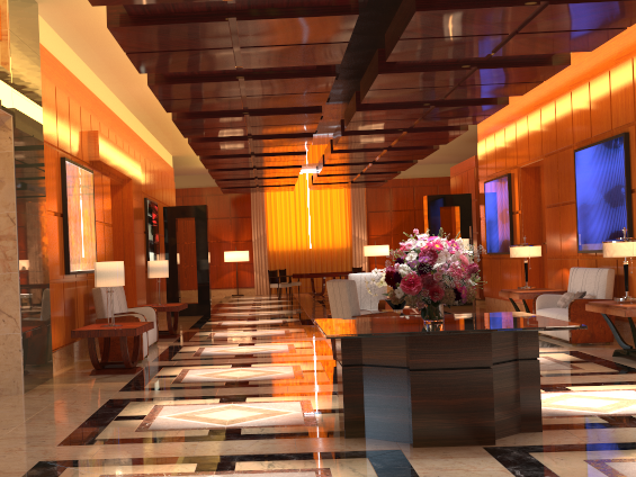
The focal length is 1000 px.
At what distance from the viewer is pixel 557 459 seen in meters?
5.92

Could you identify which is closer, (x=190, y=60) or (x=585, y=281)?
(x=190, y=60)

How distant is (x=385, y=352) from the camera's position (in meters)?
6.63

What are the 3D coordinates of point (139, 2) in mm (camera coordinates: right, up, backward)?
(-1404, 1850, -7769)

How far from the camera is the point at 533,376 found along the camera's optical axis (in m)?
6.81

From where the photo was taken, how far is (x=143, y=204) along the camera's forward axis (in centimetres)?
2015

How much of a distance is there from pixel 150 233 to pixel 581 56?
32.3 ft

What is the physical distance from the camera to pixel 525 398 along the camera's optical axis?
22.3 ft

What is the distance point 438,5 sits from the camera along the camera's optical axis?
28.4 ft

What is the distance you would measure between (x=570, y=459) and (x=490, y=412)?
635mm

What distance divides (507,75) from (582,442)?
6582mm

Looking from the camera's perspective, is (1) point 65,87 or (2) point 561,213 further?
(2) point 561,213

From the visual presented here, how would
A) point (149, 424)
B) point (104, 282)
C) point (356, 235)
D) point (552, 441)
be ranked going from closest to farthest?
1. point (552, 441)
2. point (149, 424)
3. point (104, 282)
4. point (356, 235)

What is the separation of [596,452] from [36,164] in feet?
22.1

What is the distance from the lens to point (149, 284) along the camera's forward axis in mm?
20508

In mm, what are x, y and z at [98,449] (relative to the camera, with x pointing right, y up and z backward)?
(-1468, -1415, -6553)

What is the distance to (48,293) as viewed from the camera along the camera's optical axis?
10.8 m

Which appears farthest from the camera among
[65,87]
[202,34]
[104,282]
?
[65,87]

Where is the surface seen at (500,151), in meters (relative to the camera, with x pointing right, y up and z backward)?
(3.38, 1.62, -19.09)

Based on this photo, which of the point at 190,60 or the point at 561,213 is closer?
the point at 190,60

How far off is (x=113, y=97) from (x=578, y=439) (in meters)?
12.2

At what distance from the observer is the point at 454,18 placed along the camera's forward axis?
899cm

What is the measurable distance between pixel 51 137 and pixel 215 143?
6.01 metres
